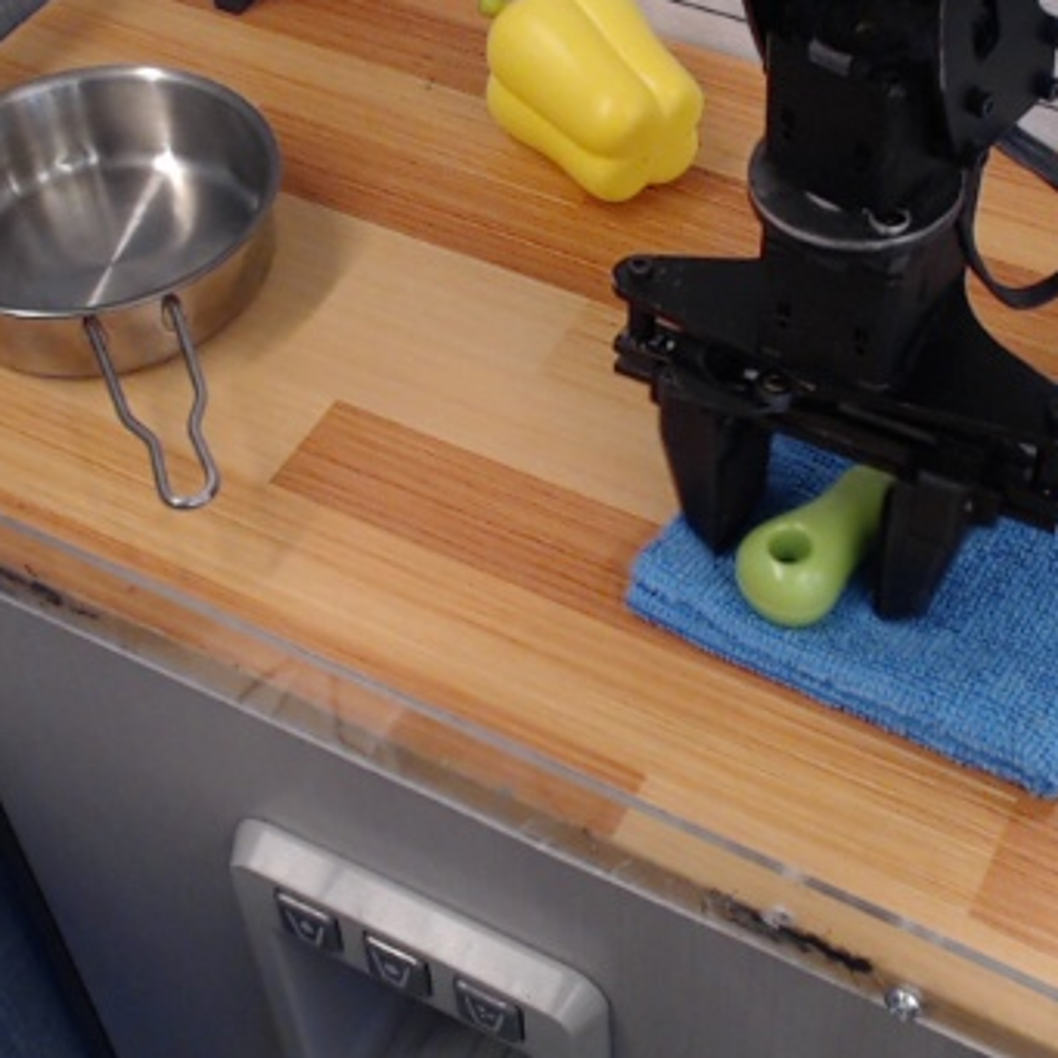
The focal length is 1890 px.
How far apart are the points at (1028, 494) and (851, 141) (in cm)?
9.0
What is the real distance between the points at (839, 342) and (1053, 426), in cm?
4.4
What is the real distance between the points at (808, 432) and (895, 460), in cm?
2.0
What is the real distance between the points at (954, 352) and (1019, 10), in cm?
8.4
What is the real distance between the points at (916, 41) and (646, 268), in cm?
9.6
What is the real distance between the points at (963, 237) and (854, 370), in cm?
4.0
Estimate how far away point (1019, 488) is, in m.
0.377
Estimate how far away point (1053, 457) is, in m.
0.369
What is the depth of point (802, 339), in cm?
37.1
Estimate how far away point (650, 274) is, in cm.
39.8
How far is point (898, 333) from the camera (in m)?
0.363
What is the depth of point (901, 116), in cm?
32.1
